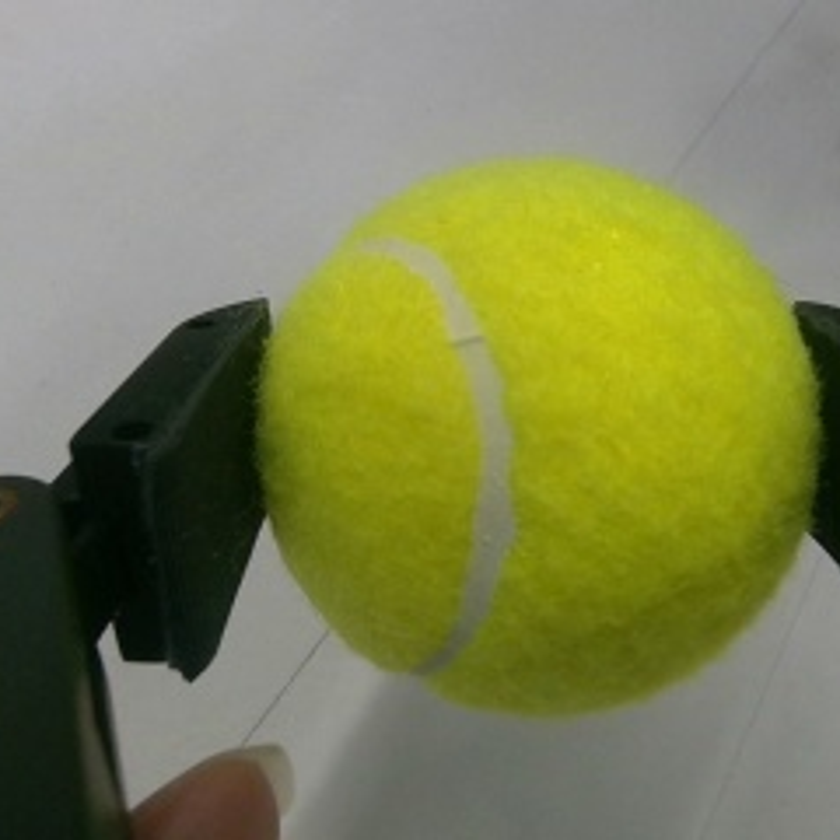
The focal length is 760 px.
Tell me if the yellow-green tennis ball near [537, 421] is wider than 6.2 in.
no
